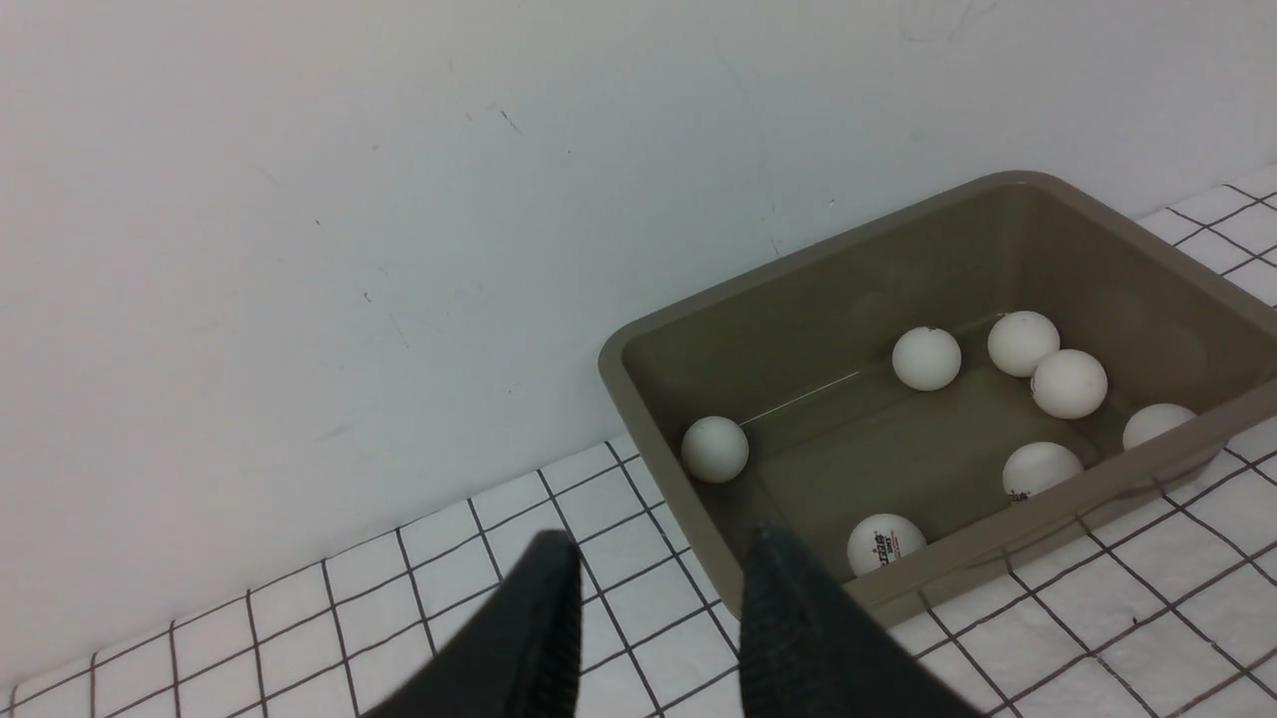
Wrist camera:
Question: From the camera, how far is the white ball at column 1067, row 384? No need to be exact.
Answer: around 513 mm

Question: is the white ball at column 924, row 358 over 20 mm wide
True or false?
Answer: true

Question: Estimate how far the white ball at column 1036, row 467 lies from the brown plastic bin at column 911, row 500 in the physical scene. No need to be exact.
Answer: around 70 mm

